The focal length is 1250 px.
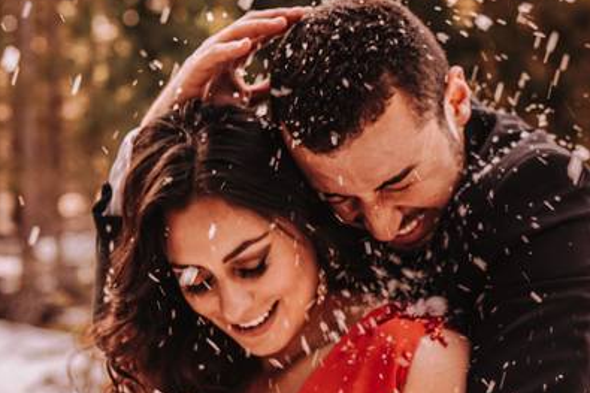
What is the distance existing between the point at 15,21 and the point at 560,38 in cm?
1507

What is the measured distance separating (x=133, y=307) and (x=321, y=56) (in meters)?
0.65

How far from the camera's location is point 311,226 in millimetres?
2445

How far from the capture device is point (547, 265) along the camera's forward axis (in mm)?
2225

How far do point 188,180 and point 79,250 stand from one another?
3180 cm

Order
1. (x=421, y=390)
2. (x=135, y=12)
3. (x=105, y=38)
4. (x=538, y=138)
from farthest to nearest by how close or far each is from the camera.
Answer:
(x=105, y=38)
(x=135, y=12)
(x=538, y=138)
(x=421, y=390)

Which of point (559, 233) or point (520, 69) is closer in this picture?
point (559, 233)

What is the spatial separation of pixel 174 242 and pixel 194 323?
251mm

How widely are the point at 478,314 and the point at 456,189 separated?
32 centimetres

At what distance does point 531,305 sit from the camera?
2.16 metres

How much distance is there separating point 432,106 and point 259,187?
390 millimetres

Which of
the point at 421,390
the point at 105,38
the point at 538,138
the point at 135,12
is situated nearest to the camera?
the point at 421,390

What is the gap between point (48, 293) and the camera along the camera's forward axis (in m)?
20.7

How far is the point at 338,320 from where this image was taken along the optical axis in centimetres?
242

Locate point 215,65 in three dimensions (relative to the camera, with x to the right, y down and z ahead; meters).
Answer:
(-0.16, -0.27, 2.60)

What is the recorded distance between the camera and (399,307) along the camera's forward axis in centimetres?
241

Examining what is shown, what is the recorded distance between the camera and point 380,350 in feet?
7.24

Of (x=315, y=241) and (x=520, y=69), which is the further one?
(x=520, y=69)

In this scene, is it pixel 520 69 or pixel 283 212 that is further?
pixel 520 69

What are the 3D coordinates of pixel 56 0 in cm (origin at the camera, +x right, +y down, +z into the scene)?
(-474, -388, 2492)

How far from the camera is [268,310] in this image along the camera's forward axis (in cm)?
234

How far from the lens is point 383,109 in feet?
7.73

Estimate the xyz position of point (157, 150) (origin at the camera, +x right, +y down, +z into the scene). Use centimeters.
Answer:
(-27, -9, 248)
